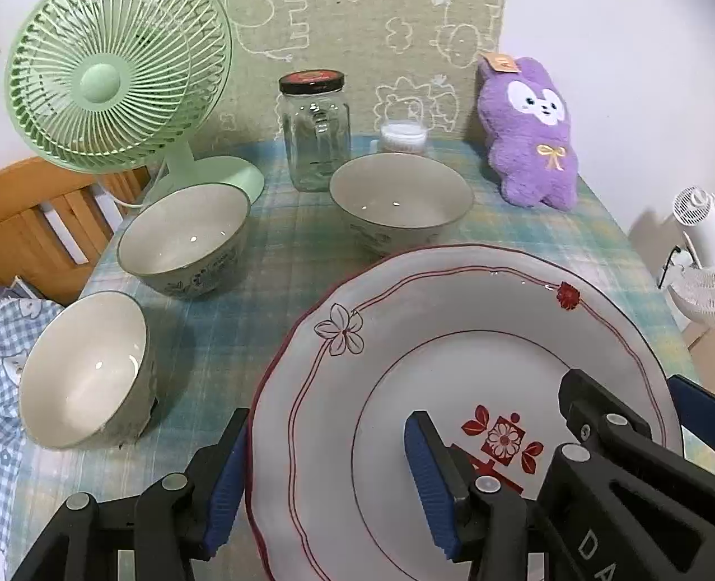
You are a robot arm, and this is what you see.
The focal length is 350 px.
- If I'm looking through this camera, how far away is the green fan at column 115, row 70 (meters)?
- 0.176 m, roughly.
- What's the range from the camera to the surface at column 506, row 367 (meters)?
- Its depth is about 0.142 m.
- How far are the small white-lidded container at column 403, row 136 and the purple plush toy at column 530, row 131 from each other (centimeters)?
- The distance is about 16.6 cm.
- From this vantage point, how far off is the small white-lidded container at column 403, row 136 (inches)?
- That's 14.4 in.
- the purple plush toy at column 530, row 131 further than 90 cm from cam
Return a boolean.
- False
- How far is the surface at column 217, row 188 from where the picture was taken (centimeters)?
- 30.7 cm.
